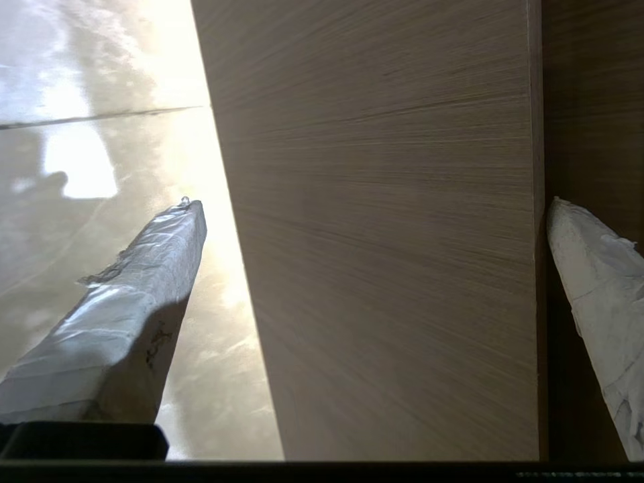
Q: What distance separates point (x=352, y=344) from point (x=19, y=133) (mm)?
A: Roughly 424 mm
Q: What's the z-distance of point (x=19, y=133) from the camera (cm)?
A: Roughly 44.5 cm
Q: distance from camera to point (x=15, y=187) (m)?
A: Roughly 0.448 m
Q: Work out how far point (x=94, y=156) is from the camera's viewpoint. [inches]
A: Roughly 18.9 in
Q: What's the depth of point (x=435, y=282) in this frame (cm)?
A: Roughly 15.5 cm
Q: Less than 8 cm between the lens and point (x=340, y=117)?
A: No
